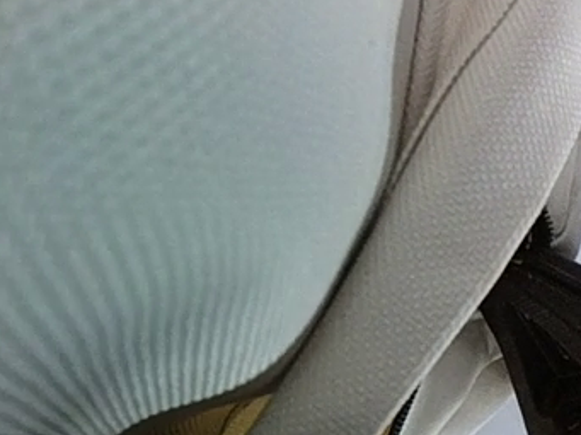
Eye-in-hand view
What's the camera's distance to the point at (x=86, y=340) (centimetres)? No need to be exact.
The point at (x=86, y=340) sits about 7 centimetres away.
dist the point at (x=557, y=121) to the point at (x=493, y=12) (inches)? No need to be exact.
Somewhere around 1 inch.
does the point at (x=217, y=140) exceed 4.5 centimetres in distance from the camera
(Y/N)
Y
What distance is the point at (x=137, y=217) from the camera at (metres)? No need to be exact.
Maybe 0.07 metres.
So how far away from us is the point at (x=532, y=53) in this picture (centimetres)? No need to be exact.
Roughly 10 centimetres from the viewpoint.
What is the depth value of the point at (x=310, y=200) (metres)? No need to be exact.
0.09 metres or so.
